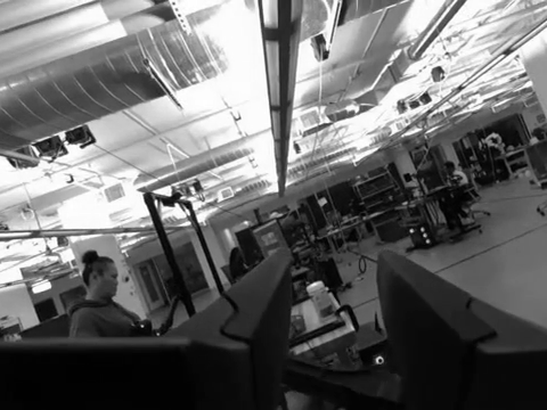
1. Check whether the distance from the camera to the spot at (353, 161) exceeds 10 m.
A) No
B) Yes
A
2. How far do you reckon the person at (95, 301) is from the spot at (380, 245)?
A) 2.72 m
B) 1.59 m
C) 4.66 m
C
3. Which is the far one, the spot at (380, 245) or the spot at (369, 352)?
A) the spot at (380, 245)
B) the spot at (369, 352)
A
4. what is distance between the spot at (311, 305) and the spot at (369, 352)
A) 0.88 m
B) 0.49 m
B
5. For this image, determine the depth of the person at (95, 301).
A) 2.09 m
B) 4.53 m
A
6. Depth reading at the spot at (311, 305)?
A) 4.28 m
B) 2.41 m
B
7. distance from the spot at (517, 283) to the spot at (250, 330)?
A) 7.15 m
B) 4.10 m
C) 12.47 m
B
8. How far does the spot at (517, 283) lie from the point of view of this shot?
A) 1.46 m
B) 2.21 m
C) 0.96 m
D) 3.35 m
D
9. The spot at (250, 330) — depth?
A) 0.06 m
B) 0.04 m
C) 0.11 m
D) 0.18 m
A
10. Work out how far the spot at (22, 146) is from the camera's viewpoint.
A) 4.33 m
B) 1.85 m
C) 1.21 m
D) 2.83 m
D
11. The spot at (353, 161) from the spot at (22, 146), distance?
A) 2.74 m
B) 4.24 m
B
